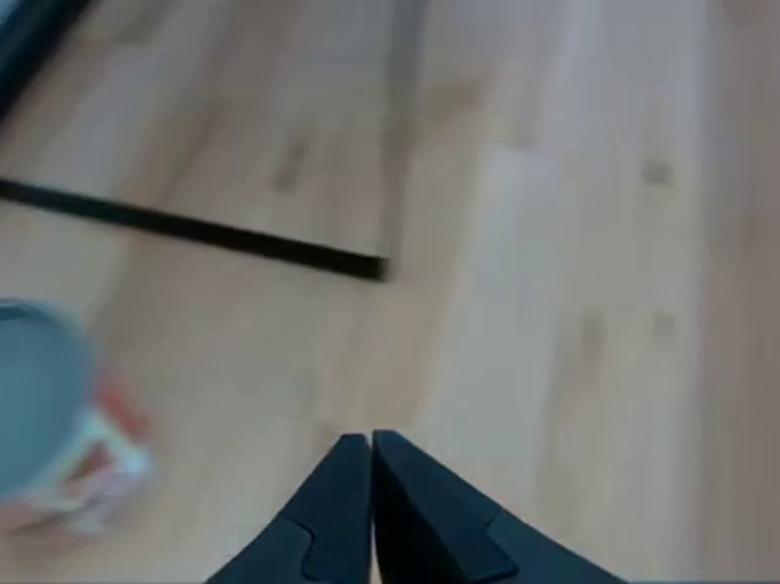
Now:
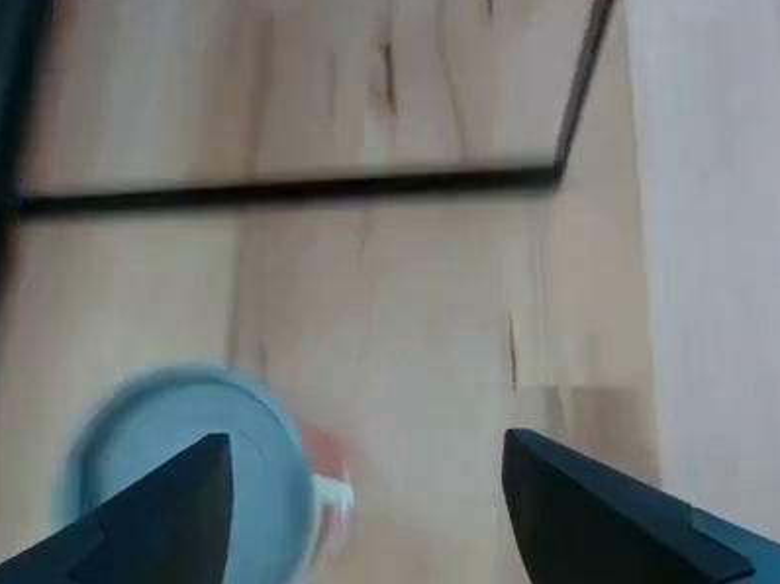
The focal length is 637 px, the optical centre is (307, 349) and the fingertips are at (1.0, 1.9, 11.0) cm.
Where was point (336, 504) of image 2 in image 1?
[115, 456]
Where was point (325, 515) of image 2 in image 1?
[95, 455]
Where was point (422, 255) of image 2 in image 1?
[267, 302]
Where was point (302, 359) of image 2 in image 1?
[144, 353]
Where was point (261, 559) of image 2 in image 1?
[11, 461]
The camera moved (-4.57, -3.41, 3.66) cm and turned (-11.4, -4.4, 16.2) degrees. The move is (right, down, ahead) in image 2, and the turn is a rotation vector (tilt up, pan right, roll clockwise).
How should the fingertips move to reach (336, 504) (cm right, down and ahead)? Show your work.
Same point in image 1: (115, 456)
Lens distortion: small
Corrected for the turn = (115, 456) rotated by (11.4, 4.4, -16.2) degrees = (188, 370)
Parallax in x = 188 - 336 = -148 px
Pixels from centre = 188 - 307 = -119 px
Depth = (focal length · move right - pixels from centre · move ahead) / parallax = (637 · (-4.57) - (-119) · 3.66) / (-148) = (-2911.09 - (-435.54)) / (-148) = -2475.55 / (-148) = 16.7 cm
Right of the camera = (x - centre x) · depth / focal length = (336 - 307) · 16.7 / 637 = 0.8 cm
Down from the camera = (y - centre y) · depth / focal length = (504 - 349) · 16.7 / 637 = 4.1 cm
Offset = (right, down, depth) - fingertips = (0.8, 4.1, 16.7) - (1.0, 1.9, 11.0) = (-0.2, 2.2, 5.7) cm
Between the fingers? no
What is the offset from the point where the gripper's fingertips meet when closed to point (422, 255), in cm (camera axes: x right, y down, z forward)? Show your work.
Same point in image 1: (267, 302)
Lens distortion: small
Corrected for the turn = (267, 302) rotated by (11.4, 4.4, -16.2) degrees = (285, 180)
Parallax in x = 285 - 422 = -137 px
Pixels from centre = 285 - 307 = -22 px
Depth = (focal length · move right - pixels from centre · move ahead) / parallax = (637 · (-4.57) - (-22) · 3.66) / (-137) = (-2911.09 - (-80.52)) / (-137) = -2830.57 / (-137) = 20.7 cm
Right of the camera = (x - centre x) · depth / focal length = (422 - 307) · 20.7 / 637 = 3.7 cm
Down from the camera = (y - centre y) · depth / focal length = (255 - 349) · 20.7 / 637 = -3.1 cm
Offset = (right, down, depth) - fingertips = (3.7, -3.1, 20.7) - (1.0, 1.9, 11.0) = (2.7, -5.0, 9.7) cm
Between the fingers? no
